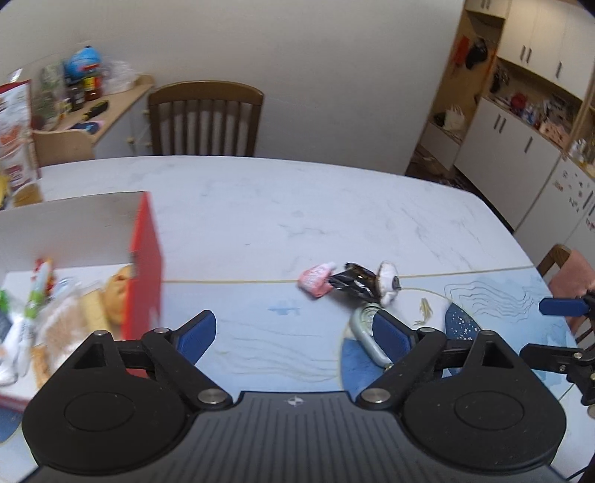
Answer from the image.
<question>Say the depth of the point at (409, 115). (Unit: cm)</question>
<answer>~118.1cm</answer>
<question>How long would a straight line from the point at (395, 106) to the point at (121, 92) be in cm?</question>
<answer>~117.2cm</answer>
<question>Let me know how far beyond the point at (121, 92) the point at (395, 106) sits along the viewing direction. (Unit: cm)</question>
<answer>~38.3cm</answer>
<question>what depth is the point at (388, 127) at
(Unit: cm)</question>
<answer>~122.0cm</answer>
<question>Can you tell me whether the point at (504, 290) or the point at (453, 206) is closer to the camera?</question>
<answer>the point at (504, 290)</answer>
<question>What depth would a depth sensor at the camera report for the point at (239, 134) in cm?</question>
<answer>~105.8cm</answer>
